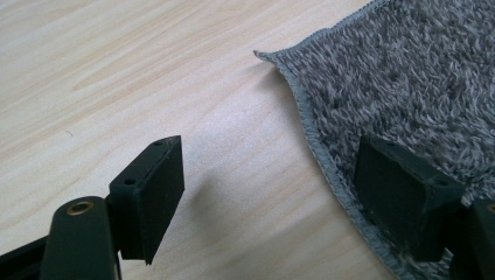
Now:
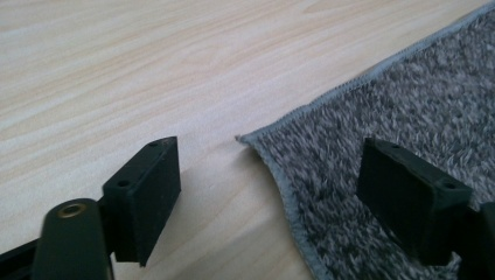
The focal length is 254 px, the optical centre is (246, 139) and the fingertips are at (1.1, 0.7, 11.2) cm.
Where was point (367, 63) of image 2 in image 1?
out of view
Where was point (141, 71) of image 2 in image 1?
[183, 23]
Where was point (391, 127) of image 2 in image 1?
[423, 41]
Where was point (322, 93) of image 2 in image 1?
[346, 16]
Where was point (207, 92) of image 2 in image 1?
[240, 33]
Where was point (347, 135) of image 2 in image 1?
[369, 52]
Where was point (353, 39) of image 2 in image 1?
out of view
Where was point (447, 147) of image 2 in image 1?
out of view
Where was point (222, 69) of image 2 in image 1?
[254, 11]
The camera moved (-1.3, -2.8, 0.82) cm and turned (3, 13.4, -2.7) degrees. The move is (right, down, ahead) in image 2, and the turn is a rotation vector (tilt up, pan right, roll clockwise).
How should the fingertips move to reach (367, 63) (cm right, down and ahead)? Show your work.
In image 1: out of view, so can't triangulate
Depth by eye ≈ 14.9 cm
Right of the camera = (x - centre x) × depth / focal length = (367 - 246) × 14.9 / 254 = 7.1 cm
Down from the camera = (y - centre y) × depth / focal length = (63 - 139) × 14.9 / 254 = -4.5 cm
Offset = (right, down, depth) - fingertips = (7.1, -4.5, 14.9) - (1.1, 0.7, 11.2) = (6.0, -5.2, 3.7) cm
Between the fingers? no
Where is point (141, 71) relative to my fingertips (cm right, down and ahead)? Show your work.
In image 1: (183, 23)
Lens distortion: small
Without the rotation = (183, 23) rotated by (-3, -13.4, 2.7) degrees = (123, 25)
Disparity in y = 25 - 71 = -46 px
Pixels from centre = 25 - 139 = -114 px
Depth = (focal length × move down - pixels from centre × move ahead) / disparity = (254 × (-2.8) - (-114) × 0.82) / (-46) = (-711.2 - (-93.48)) / (-46) = -617.72 / (-46) = 13.4 cm
Right of the camera = (x - centre x) × depth / focal length = (141 - 246) × 13.4 / 254 = -5.5 cm
Down from the camera = (y - centre y) × depth / focal length = (71 - 139) × 13.4 / 254 = -3.6 cm
Offset = (right, down, depth) - fingertips = (-5.5, -3.6, 13.4) - (1.1, 0.7, 11.2) = (-6.6, -4.3, 2.2) cm
Between the fingers? no
